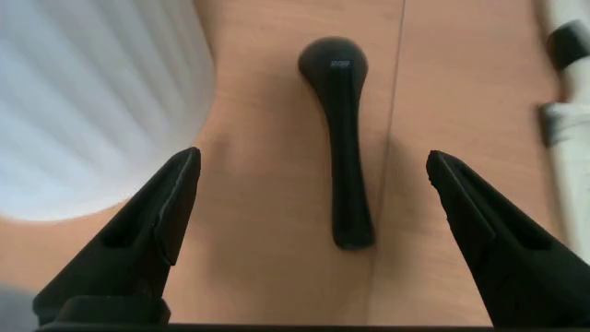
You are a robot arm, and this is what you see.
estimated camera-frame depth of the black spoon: 18.2 centimetres
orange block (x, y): No orange block in this image
